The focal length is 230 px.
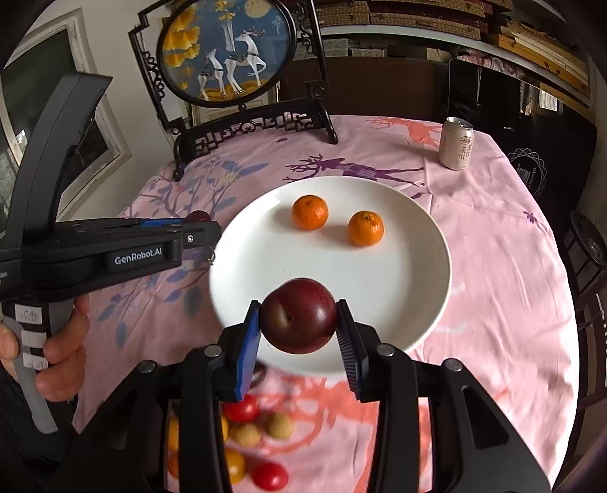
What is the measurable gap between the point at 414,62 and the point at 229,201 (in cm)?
102.9

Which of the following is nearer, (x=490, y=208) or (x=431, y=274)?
(x=431, y=274)

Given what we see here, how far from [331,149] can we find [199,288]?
0.358 meters

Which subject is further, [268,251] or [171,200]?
[171,200]

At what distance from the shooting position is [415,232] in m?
0.249

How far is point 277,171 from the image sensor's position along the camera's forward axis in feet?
1.328

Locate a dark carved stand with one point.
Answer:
(250, 125)

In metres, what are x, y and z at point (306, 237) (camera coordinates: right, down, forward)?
(0.008, -0.013, 0.287)

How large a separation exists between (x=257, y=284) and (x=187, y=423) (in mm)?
210

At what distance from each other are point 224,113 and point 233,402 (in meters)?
1.509

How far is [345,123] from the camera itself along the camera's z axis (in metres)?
0.535

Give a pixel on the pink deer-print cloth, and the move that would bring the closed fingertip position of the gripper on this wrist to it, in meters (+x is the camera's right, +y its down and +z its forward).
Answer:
[493, 266], offset (0.236, -0.014, 0.084)

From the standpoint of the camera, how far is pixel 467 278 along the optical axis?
21.4cm

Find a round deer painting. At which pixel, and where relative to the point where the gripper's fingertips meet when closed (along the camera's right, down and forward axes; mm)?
[228,53], offset (-155, -449, 221)

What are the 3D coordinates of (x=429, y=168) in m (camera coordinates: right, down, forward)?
(0.229, -0.141, 0.354)

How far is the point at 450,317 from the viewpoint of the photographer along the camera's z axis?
192 millimetres

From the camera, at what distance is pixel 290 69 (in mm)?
959

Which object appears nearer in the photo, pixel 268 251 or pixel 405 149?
pixel 268 251

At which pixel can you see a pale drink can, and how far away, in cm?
(456, 143), 31.1 cm

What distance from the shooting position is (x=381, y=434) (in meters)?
0.044

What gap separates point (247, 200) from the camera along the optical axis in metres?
0.365
